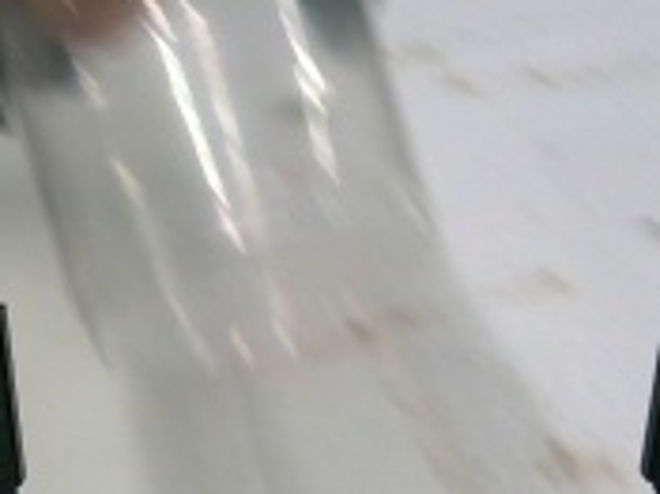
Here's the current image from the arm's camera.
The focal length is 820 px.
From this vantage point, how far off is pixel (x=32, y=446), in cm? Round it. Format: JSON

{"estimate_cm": 22}

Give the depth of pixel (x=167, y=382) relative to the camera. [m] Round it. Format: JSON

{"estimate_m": 0.24}

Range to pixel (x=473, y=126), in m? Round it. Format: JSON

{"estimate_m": 0.36}

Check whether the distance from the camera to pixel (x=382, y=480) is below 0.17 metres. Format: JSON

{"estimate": false}

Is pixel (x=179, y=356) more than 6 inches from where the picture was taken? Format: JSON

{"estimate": true}

